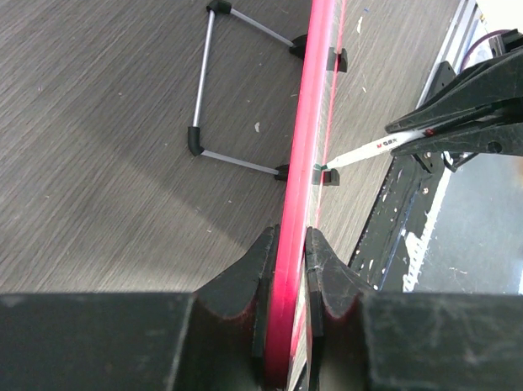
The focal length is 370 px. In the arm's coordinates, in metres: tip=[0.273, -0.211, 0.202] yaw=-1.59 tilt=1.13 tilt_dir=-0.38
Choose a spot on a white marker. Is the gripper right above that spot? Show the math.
White marker: pixel (387, 143)
Spot straight below the gripper: (152, 237)
Offset right in the picture ~ 0.120 m
Offset up in the picture ~ 0.068 m
Picture right, in the arm's axes = (cos(yaw), sin(yaw)) = (cos(-1.59), sin(-1.59)) = (-0.019, -1.000)
Picture up, in the arm's axes = (-sin(yaw), cos(yaw)) = (1.000, -0.019)
Move = offset right * picture right + offset up * picture up = 0.120 * (-0.019, -1.000) + 0.068 * (1.000, -0.019) = (0.066, -0.121) m
New position = tip + move = (0.273, -0.211) + (0.066, -0.121) = (0.339, -0.332) m
Length of the move = sqrt(0.066**2 + (-0.121)**2) = 0.138 m
Lined up (within 0.02 m)? 0.138 >= 0.02, so no
